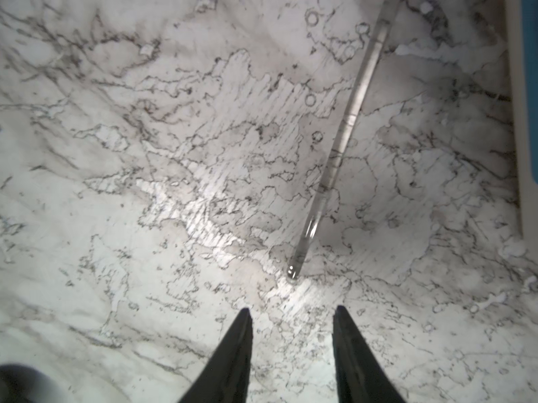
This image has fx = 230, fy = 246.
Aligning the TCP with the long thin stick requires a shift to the right.
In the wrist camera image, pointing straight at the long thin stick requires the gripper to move up.
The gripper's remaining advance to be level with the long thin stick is 0.053 metres.
